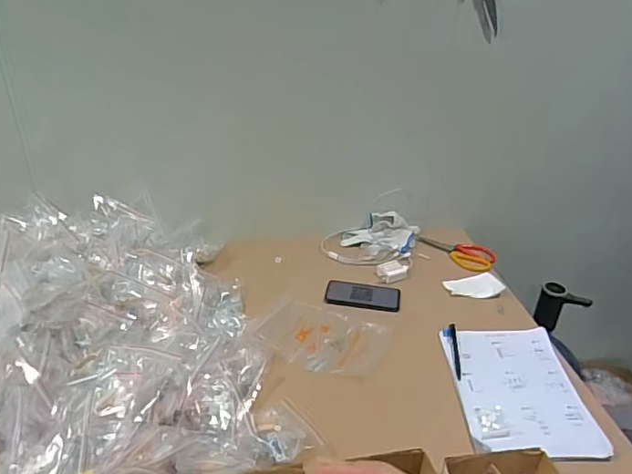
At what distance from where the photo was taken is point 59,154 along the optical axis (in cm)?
114.4

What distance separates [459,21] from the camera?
3.647 ft

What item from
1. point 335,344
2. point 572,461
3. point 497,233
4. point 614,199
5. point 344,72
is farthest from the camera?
point 497,233

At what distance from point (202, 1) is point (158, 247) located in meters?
0.534

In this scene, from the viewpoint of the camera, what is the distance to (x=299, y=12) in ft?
3.763

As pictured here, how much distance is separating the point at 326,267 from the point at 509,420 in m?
0.519

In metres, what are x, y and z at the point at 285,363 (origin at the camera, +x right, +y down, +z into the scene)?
(-0.056, 0.234, 0.973)

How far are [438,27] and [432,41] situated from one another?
30 millimetres

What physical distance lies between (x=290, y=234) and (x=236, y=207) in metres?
0.152

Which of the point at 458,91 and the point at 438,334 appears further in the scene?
the point at 458,91

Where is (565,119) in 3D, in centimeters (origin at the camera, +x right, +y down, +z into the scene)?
(72.5, -34.0, 153.0)

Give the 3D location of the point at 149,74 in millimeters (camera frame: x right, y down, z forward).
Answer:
(-367, -358, 1155)

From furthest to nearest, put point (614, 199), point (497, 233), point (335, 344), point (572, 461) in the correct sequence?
point (497, 233) → point (614, 199) → point (335, 344) → point (572, 461)

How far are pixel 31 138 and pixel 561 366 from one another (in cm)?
115.3

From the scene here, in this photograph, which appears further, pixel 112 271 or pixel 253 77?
pixel 253 77

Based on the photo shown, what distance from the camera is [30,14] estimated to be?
3.376 feet

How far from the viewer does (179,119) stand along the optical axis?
1.198m

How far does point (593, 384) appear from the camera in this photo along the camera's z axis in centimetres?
161.1

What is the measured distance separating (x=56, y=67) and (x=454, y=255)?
3.180ft

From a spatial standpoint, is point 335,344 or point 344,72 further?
point 344,72

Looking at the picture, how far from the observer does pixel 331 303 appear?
111.6 cm

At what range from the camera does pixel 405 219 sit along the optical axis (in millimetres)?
1316

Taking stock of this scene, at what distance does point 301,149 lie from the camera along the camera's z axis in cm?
128.6
